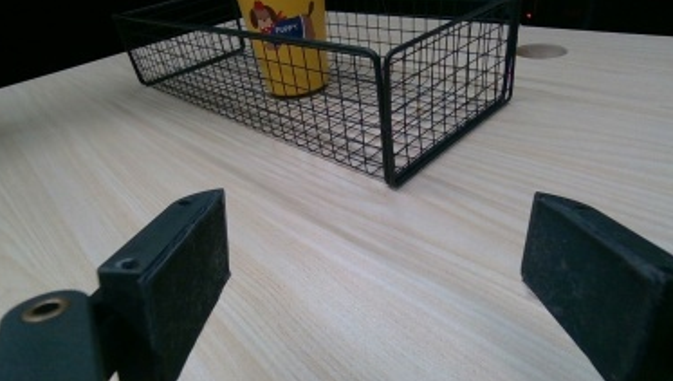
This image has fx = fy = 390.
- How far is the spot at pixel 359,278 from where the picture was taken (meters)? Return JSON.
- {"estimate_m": 0.175}
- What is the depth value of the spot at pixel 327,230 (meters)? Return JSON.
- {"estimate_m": 0.204}
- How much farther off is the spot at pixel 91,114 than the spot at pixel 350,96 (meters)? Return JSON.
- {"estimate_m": 0.053}
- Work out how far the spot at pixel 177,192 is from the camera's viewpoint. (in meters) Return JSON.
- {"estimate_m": 0.254}
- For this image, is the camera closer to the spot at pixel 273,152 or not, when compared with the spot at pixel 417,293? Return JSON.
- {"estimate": false}
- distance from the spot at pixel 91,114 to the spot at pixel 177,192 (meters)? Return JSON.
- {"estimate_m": 0.221}
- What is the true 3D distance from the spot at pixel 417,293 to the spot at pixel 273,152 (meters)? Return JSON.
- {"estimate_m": 0.158}
